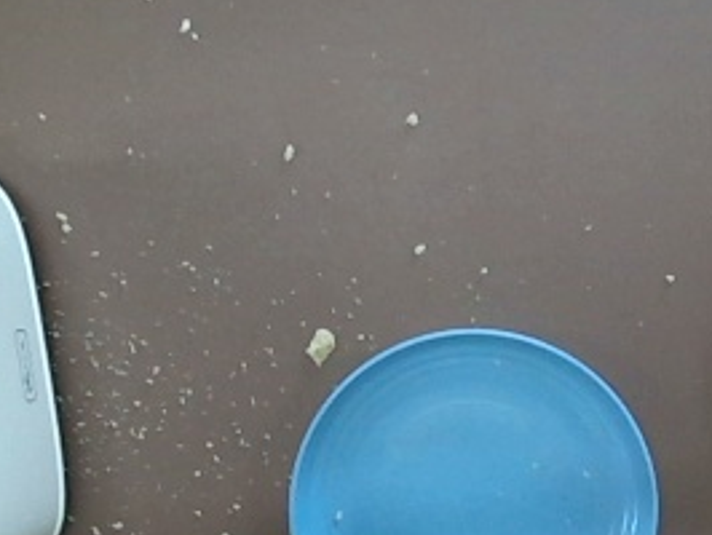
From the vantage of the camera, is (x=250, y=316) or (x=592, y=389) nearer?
(x=592, y=389)

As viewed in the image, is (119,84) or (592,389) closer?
(592,389)

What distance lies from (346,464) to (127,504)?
0.419 feet

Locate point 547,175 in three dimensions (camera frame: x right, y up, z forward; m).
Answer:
(0.103, 0.049, 0.563)

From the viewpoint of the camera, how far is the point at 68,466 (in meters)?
0.583

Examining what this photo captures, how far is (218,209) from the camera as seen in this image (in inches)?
22.77

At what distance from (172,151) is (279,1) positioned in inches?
3.85

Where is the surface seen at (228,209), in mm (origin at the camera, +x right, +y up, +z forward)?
(-68, 30, 578)

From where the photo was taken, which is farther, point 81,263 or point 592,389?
point 81,263

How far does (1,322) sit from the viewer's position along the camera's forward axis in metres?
0.528

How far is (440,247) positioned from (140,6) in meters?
0.205

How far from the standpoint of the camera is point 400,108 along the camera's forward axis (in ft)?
1.872

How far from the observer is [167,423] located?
57.9cm

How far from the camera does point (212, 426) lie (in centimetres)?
57.7

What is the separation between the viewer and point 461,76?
56.8 centimetres

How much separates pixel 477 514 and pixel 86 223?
0.874 feet

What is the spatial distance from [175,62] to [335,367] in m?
0.184

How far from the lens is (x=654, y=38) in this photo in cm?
55.9

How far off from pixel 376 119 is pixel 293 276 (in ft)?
0.314

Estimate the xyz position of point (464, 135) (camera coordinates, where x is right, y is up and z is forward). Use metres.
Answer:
(0.059, 0.070, 0.567)

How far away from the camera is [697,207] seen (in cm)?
55.4
